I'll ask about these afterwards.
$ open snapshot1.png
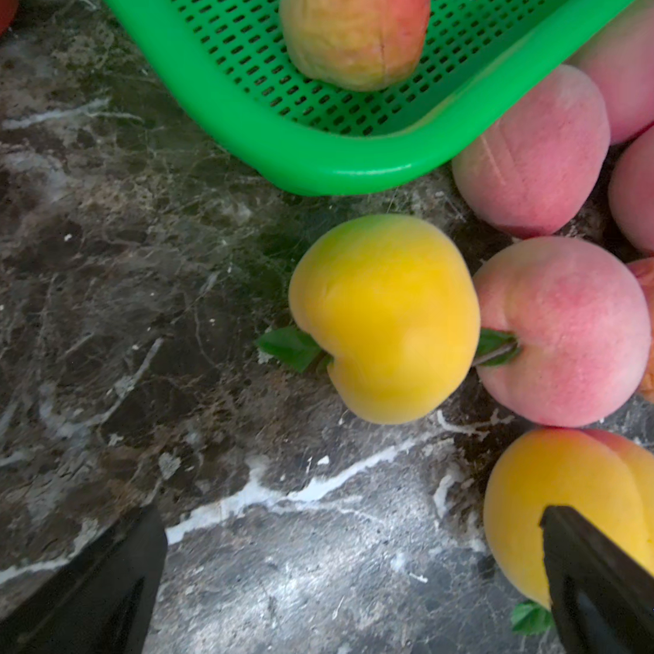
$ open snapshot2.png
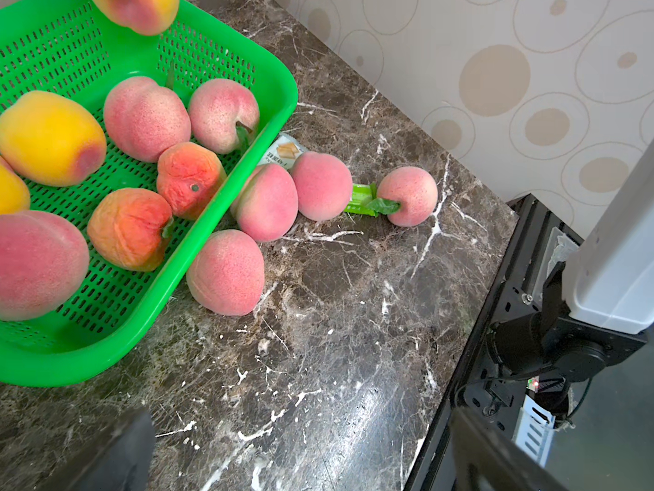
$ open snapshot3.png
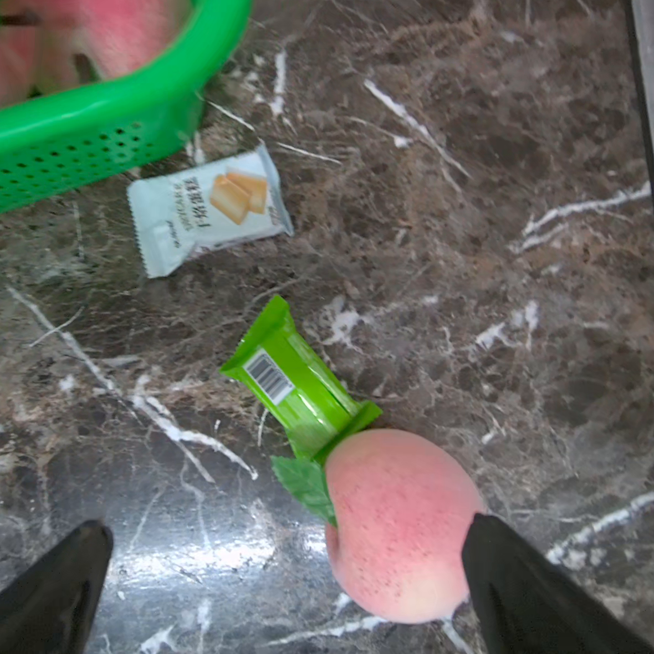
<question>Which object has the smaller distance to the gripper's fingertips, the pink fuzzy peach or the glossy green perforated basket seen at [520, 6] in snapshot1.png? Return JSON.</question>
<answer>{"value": "pink fuzzy peach"}</answer>
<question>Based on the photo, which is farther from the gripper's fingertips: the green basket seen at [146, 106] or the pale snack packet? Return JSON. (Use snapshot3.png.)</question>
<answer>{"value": "pale snack packet"}</answer>
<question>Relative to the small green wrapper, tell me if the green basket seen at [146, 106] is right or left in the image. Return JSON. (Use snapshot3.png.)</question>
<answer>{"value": "left"}</answer>
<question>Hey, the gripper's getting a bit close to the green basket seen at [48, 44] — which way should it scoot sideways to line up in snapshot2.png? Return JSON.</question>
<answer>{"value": "left"}</answer>
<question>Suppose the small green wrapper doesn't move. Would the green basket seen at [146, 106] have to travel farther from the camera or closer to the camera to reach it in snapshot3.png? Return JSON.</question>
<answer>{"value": "farther"}</answer>
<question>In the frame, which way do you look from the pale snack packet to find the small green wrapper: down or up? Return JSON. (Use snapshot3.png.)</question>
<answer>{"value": "down"}</answer>
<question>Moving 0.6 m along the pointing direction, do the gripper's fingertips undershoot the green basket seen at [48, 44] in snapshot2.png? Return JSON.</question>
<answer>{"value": false}</answer>
